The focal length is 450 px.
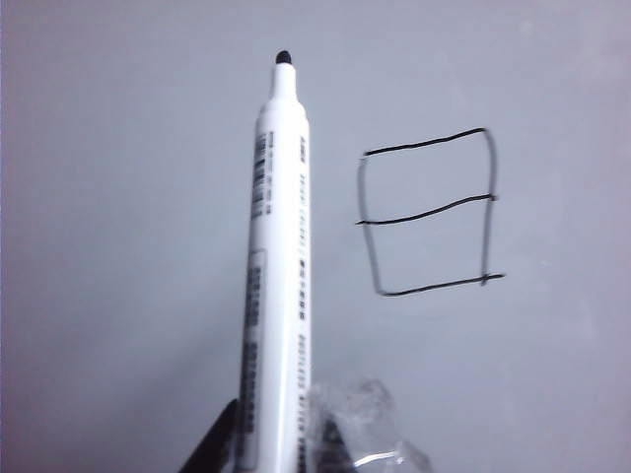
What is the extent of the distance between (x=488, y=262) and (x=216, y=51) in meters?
0.236

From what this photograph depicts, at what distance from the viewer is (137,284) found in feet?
1.358

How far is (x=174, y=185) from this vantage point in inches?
14.14

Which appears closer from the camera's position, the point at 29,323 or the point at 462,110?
the point at 462,110

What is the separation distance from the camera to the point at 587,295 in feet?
0.974

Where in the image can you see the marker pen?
[276,266]

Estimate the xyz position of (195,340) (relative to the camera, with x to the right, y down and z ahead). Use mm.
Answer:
(-118, 99, 422)

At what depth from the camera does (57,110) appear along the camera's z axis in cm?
35.9

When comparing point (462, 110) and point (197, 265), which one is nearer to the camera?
point (462, 110)

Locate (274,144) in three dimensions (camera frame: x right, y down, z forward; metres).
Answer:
(-0.012, -0.022, 0.111)

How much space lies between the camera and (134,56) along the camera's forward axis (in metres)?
0.328

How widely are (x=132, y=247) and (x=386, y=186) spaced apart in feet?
0.769

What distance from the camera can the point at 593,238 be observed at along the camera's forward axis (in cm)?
28.3

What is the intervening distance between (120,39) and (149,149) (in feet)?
0.261

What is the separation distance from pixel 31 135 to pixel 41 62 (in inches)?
2.46

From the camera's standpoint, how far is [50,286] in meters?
0.442

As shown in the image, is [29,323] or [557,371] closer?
[557,371]

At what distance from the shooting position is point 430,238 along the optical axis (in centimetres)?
31.5
